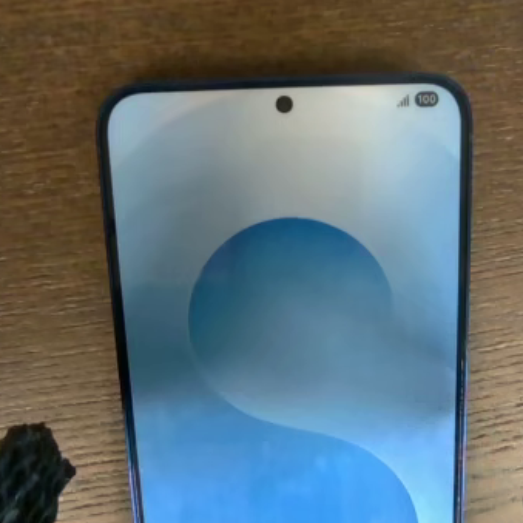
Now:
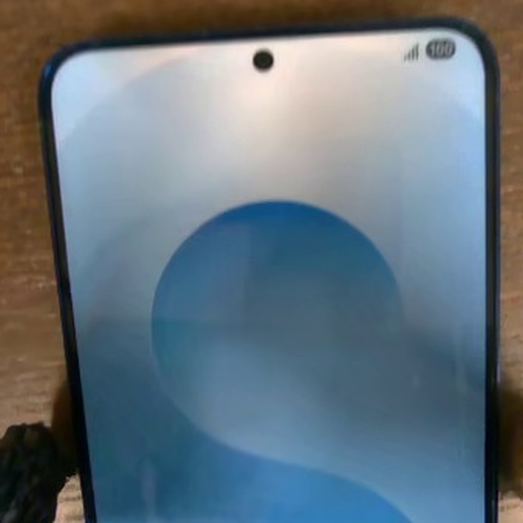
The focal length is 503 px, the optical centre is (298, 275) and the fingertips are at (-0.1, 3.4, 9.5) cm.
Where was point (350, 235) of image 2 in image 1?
[353, 246]
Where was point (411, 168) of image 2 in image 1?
[401, 194]
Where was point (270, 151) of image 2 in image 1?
[289, 178]
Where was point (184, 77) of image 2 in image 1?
[220, 116]
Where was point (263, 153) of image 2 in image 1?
[283, 179]
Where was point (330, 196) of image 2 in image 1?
[338, 215]
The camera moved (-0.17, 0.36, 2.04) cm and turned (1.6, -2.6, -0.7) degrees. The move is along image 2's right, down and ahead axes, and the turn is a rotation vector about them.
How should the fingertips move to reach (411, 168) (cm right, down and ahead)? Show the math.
Match in image 1: (401, 194)
Lens distortion: small
With the camera's turn undone = (401, 194) rotated by (-1.6, 2.6, 0.7) degrees = (425, 209)
Parallax in y = 209 - 168 = 41 px
Pixels from centre = 209 - 275 = -66 px
Depth = (focal length × move down - pixels from centre × move ahead) / parallax = (503 × 0.36 - (-66) × 2.04) / 41 = (181.08 - (-134.64)) / 41 = 315.72 / 41 = 7.7 cm
Right of the camera = (x - centre x) × depth / focal length = (411 - 298) × 7.7 / 503 = 1.7 cm
Down from the camera = (y - centre y) × depth / focal length = (168 - 275) × 7.7 / 503 = -1.6 cm
Offset = (right, down, depth) - fingertips = (1.7, -1.6, 7.7) - (-0.1, 3.4, 9.5) = (1.8, -5.0, -1.8) cm
Between the fingers? no
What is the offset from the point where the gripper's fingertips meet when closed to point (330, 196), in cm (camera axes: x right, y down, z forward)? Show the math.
Match in image 1: (338, 215)
Lens distortion: small
With the camera's turn undone = (338, 215) rotated by (-1.6, 2.6, 0.7) degrees = (362, 230)
Parallax in y = 230 - 196 = 34 px
Pixels from centre = 230 - 275 = -45 px
Depth = (focal length × move down - pixels from centre × move ahead) / parallax = (503 × 0.36 - (-45) × 2.04) / 34 = (181.08 - (-91.8)) / 34 = 272.88 / 34 = 8.0 cm
Right of the camera = (x - centre x) × depth / focal length = (330 - 298) × 8.0 / 503 = 0.5 cm
Down from the camera = (y - centre y) × depth / focal length = (196 - 275) × 8.0 / 503 = -1.3 cm
Offset = (right, down, depth) - fingertips = (0.5, -1.3, 8.0) - (-0.1, 3.4, 9.5) = (0.6, -4.7, -1.5) cm
Between the fingers? no
